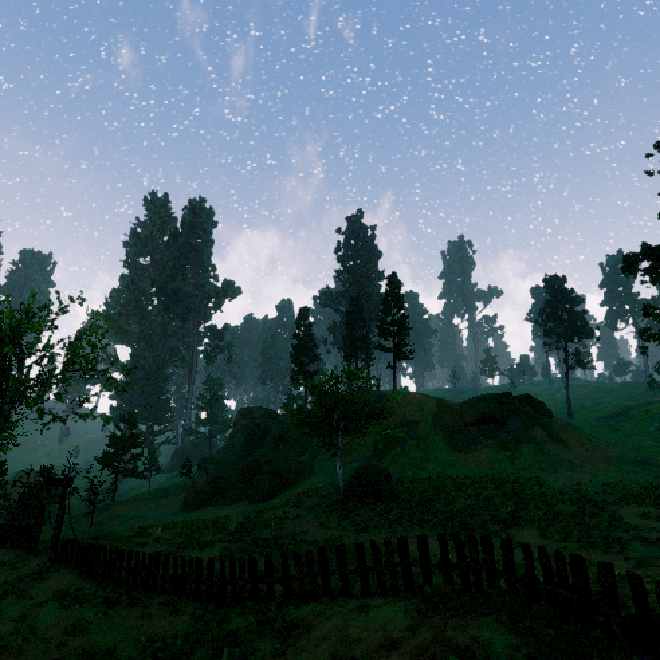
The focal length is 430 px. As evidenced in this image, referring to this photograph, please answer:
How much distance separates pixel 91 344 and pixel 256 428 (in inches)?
1245

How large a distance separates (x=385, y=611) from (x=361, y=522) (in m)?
18.1

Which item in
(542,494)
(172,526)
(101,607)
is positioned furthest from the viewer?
(172,526)

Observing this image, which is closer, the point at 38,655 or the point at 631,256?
the point at 38,655

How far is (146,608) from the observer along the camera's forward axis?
14035 mm

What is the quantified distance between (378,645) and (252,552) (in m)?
13.3

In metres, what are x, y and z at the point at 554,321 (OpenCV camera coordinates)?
(36.59, -1.24, 67.98)

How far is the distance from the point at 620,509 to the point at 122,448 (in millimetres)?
54846

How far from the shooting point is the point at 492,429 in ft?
142

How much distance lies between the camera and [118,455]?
56300 mm

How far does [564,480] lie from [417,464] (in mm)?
12635

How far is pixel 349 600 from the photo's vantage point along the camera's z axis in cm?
1098

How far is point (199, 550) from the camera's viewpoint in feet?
69.6

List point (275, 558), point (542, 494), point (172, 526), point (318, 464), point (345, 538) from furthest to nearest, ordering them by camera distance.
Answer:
point (318, 464), point (172, 526), point (542, 494), point (345, 538), point (275, 558)

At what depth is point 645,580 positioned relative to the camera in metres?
11.4

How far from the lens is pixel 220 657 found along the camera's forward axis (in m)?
10.5

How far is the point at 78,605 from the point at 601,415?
71.1 meters

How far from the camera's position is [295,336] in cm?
6746

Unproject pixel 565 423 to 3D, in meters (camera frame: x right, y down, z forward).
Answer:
(25.32, 10.11, 44.79)

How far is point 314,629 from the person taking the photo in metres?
9.83

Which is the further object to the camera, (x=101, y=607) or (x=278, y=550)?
(x=278, y=550)

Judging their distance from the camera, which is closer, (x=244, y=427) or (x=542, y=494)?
(x=542, y=494)

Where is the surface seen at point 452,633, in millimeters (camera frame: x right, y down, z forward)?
(2152, 5310, 7350)
